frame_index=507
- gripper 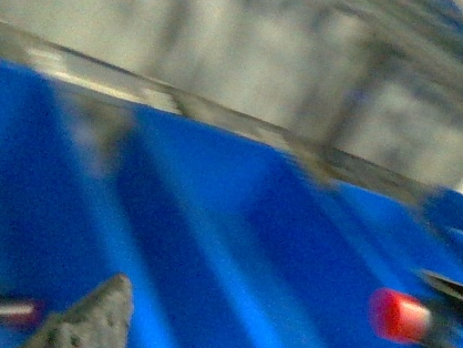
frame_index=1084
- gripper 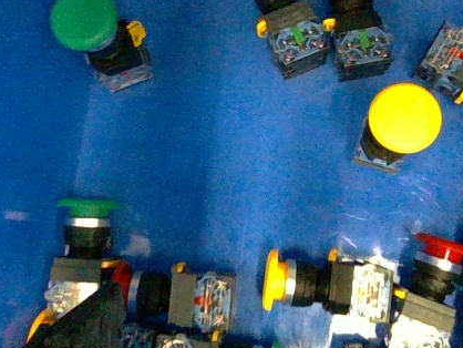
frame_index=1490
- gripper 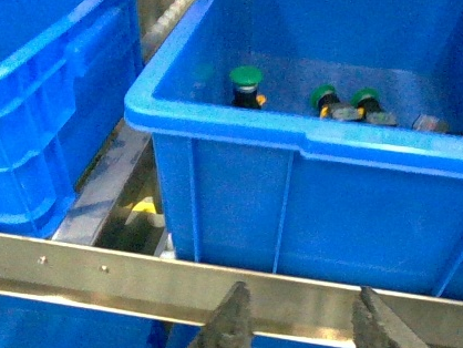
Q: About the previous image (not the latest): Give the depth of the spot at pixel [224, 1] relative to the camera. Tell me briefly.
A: Close to 12.9 inches.
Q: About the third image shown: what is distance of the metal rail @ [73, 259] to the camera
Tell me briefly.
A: Looks like 14.3 inches.
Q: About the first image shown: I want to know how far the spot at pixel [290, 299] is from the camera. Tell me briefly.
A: About 28.8 inches.
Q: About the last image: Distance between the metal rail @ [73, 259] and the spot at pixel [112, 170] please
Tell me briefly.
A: About 5.2 inches apart.
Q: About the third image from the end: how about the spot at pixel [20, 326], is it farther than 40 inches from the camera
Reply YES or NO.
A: NO
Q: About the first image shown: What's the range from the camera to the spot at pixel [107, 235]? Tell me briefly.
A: Around 15.4 inches.
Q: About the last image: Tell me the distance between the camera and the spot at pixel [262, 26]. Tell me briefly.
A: Estimated at 28.6 inches.
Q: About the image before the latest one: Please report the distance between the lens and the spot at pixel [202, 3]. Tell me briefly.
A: About 13.0 inches.
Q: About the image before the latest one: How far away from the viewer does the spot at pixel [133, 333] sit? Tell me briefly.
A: 10.4 inches.
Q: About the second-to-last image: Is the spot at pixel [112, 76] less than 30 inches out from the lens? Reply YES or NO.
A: YES
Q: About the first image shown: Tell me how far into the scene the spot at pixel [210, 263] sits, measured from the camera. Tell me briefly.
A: Maybe 18.2 inches.
